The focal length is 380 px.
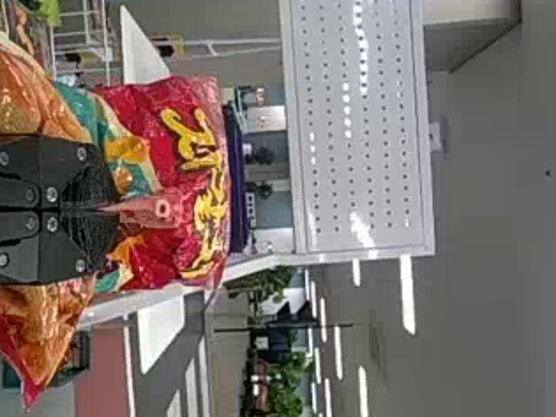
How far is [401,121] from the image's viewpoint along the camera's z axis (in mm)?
538

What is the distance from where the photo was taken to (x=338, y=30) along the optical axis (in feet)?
1.721

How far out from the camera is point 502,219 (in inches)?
97.69

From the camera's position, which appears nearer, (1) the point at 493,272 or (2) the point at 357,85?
(2) the point at 357,85

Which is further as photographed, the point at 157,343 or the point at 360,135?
the point at 157,343

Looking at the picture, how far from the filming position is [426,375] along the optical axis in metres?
3.780

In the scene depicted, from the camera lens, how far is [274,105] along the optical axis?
8843mm

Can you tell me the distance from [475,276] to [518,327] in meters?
0.499

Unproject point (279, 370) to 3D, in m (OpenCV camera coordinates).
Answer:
(0.017, 3.399, 8.090)

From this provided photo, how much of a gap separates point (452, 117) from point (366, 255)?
2.844 metres

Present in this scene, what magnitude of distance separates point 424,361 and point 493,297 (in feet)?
4.846

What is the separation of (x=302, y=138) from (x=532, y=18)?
224.0 centimetres

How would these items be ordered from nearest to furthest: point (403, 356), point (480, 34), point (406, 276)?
point (480, 34), point (406, 276), point (403, 356)

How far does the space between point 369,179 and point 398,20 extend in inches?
8.61

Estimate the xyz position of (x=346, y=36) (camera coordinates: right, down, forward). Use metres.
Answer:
(0.092, -0.234, 0.526)

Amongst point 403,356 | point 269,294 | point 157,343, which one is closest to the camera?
point 157,343

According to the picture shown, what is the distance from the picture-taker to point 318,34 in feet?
1.714

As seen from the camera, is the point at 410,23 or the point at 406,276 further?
the point at 406,276

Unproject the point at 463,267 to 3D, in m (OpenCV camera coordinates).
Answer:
(1.386, 0.445, 2.997)

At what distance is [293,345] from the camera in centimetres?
854.3

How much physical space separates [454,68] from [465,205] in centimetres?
100.7

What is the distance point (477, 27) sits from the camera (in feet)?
7.395

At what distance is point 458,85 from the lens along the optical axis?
2.900 metres
